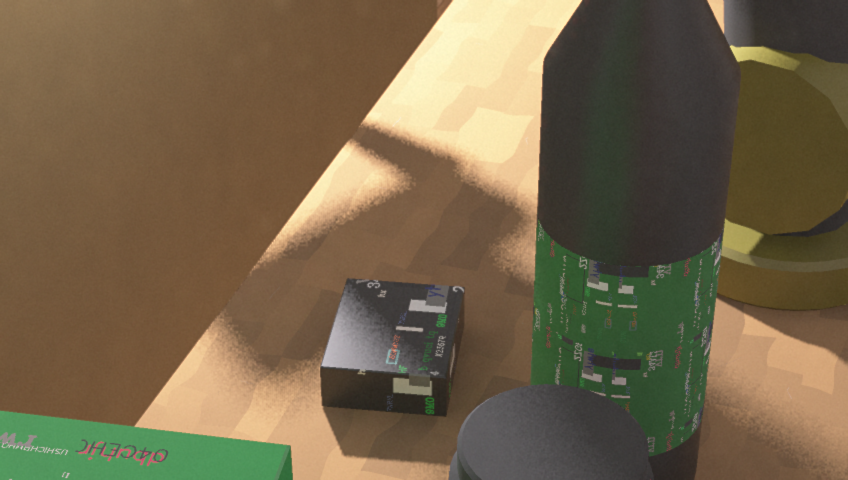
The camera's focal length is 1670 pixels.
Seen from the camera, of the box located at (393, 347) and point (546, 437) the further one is the box located at (393, 347).
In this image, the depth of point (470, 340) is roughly 96.2 centimeters.
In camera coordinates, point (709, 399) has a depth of 91.7 centimeters.
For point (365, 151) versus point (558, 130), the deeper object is point (365, 151).
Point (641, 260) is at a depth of 75.1 centimeters.
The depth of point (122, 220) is 143.7 centimeters.
